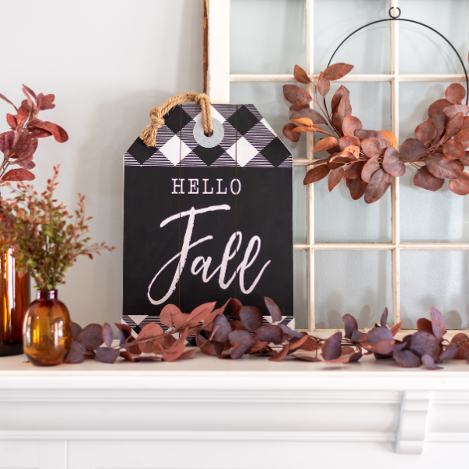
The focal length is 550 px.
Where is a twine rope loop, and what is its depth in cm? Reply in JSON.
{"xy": [168, 107], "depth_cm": 113.8}
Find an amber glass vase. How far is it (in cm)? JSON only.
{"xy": [46, 330], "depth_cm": 96.9}
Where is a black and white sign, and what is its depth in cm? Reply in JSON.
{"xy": [207, 216], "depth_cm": 116.1}
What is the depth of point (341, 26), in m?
1.218
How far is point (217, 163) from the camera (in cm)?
116.3
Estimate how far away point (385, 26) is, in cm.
121.5
